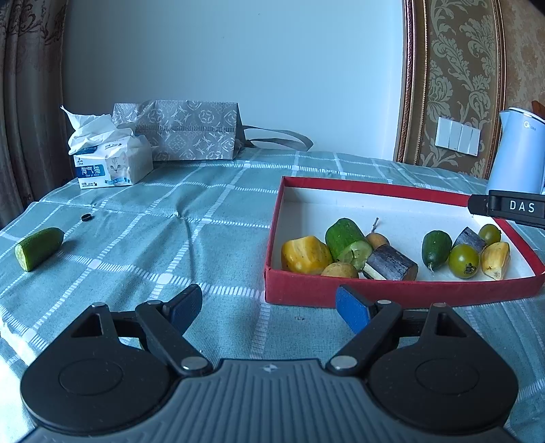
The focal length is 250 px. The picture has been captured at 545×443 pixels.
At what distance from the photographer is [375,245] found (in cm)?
21.4

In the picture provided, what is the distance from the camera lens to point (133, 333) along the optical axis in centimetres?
8.6

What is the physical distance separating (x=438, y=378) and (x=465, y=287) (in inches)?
6.10

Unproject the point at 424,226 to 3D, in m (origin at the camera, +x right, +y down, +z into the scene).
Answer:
(0.199, -0.001, 0.286)

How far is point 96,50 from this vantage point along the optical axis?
619 mm

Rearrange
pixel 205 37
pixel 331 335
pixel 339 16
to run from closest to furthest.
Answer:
1. pixel 331 335
2. pixel 339 16
3. pixel 205 37

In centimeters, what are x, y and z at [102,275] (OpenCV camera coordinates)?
(-15.8, 4.6, 20.0)

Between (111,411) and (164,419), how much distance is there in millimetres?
13

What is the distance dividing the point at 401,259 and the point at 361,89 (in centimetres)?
64.4

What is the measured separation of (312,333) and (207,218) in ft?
0.626

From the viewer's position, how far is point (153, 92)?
706 mm

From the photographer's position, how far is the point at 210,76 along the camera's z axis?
67.3cm

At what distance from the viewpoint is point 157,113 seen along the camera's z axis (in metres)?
0.459

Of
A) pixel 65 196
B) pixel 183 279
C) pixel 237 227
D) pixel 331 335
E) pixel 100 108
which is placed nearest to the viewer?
pixel 331 335

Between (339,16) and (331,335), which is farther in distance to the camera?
(339,16)

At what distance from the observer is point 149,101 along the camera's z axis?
459mm

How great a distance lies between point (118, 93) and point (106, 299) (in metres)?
0.865

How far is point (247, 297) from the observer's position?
0.626 feet

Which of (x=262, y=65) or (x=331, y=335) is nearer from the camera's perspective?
(x=331, y=335)

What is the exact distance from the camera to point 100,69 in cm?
66.0

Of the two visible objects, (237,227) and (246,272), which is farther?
(237,227)

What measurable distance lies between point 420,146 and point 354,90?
0.821 feet

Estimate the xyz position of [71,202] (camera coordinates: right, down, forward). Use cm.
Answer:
(-33.3, -4.1, 33.0)
